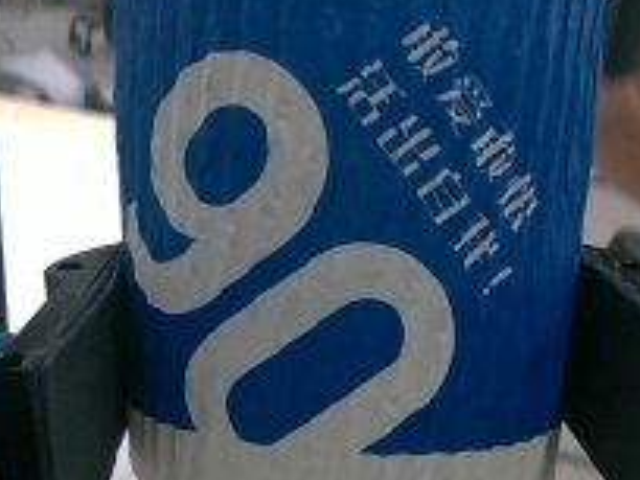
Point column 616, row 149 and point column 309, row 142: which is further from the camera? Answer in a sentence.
Of point column 616, row 149 and point column 309, row 142, the one sitting further away is point column 616, row 149.

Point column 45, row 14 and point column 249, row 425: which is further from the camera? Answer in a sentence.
Of point column 45, row 14 and point column 249, row 425, the one sitting further away is point column 45, row 14.

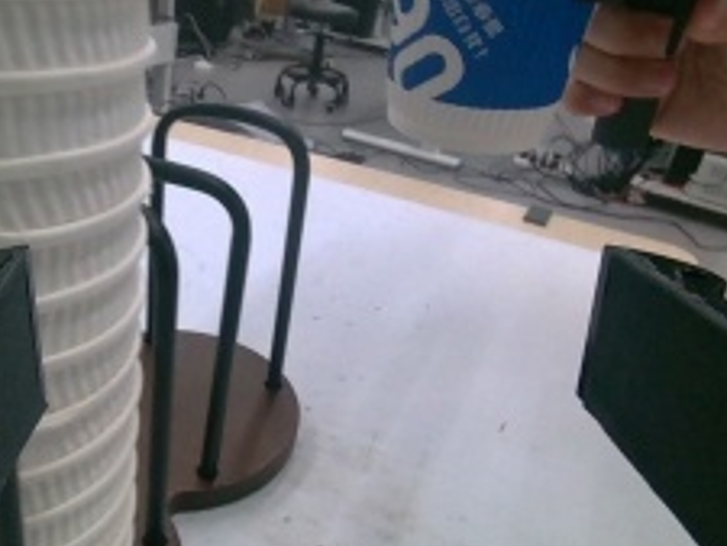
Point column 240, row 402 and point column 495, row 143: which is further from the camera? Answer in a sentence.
Of point column 240, row 402 and point column 495, row 143, the one sitting further away is point column 240, row 402.

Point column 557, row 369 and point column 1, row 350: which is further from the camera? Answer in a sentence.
Of point column 557, row 369 and point column 1, row 350, the one sitting further away is point column 557, row 369.

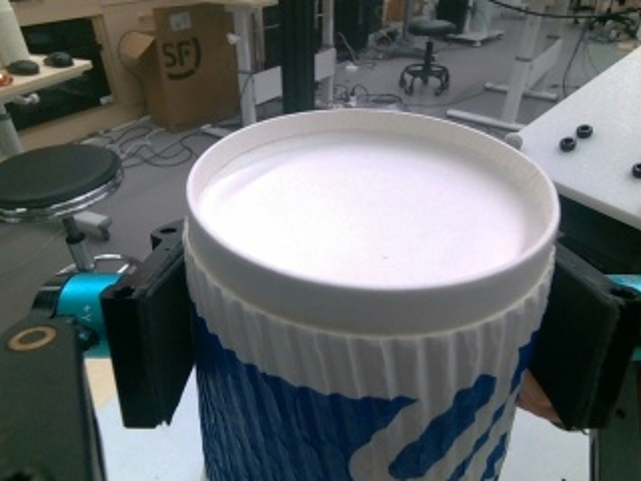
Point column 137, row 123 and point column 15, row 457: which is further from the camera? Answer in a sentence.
Of point column 137, row 123 and point column 15, row 457, the one sitting further away is point column 137, row 123.

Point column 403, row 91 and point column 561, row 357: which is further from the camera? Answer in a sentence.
Of point column 403, row 91 and point column 561, row 357, the one sitting further away is point column 403, row 91.

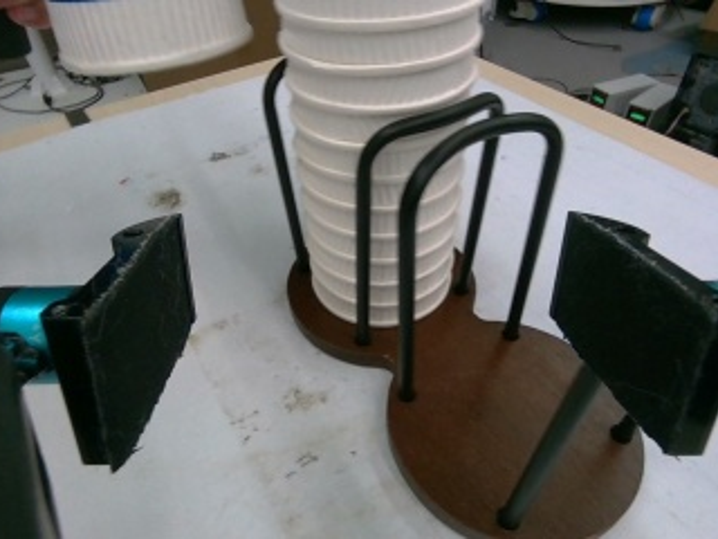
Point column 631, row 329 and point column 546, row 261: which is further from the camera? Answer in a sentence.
Of point column 631, row 329 and point column 546, row 261, the one sitting further away is point column 546, row 261.

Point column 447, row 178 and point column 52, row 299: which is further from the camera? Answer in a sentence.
Of point column 447, row 178 and point column 52, row 299, the one sitting further away is point column 447, row 178.

